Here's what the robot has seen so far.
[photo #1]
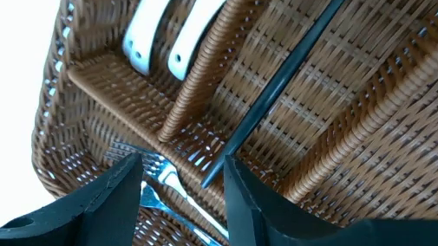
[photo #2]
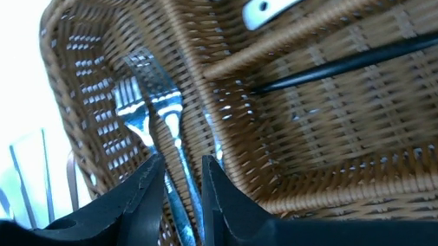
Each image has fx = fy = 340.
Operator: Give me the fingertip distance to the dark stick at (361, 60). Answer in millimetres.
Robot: around 124 millimetres
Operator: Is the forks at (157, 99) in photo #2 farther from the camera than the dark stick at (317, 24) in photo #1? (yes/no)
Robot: yes
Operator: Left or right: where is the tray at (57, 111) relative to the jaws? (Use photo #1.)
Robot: left
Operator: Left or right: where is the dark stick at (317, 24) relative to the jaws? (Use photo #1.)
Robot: right
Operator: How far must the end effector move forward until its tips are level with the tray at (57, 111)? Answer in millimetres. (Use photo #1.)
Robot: around 97 millimetres
